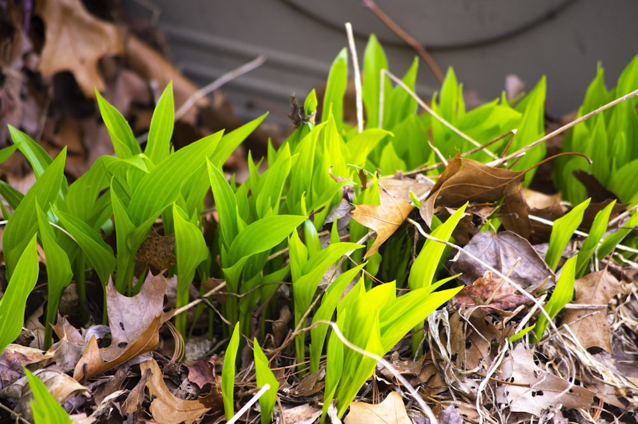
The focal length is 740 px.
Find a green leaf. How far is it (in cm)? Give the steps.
Position in the image: (53, 271)
Edges: (38, 205), (50, 347)
Apparent size = √((50 - 38)² + (347 - 205)²) = 143 px
True size ≈ 10.9 cm
Depth = focal length × true size / apparent size = 740 × 10.9 / 143 = 56.4 cm
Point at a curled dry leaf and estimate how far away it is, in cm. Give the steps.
Position in the image: (127, 328)
Edges: (80, 379), (165, 278)
Apparent size = √((165 - 80)² + (379 - 278)²) = 132 px
True size ≈ 10.3 cm
Depth = focal length × true size / apparent size = 740 × 10.3 / 132 = 57.7 cm
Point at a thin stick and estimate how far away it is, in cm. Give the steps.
Position in the image: (434, 113)
Edges: (381, 70), (497, 158)
Apparent size = √((497 - 381)² + (158 - 70)²) = 146 px
True size ≈ 14.5 cm
Depth = focal length × true size / apparent size = 740 × 14.5 / 146 = 73.5 cm
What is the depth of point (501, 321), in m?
0.61
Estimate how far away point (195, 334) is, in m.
0.67
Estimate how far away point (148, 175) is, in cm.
57.4
